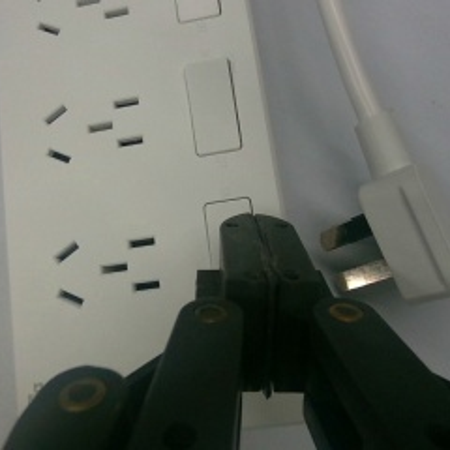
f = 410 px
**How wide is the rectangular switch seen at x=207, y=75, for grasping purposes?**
14 millimeters.

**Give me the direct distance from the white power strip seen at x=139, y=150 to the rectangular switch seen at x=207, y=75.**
31 millimeters.

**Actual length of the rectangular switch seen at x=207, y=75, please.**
29 millimeters.

